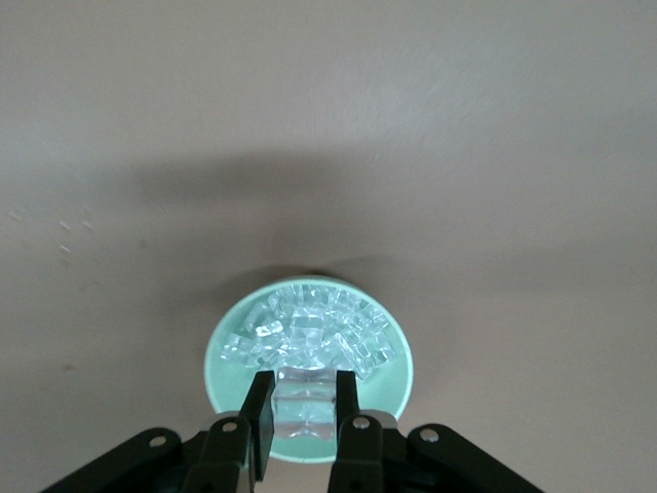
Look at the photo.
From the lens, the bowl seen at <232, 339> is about 265 mm away.
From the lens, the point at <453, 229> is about 286 mm away.
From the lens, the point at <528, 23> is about 252 mm away.
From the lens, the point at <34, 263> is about 292 mm away.
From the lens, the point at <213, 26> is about 252 mm away.
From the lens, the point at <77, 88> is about 262 mm away.
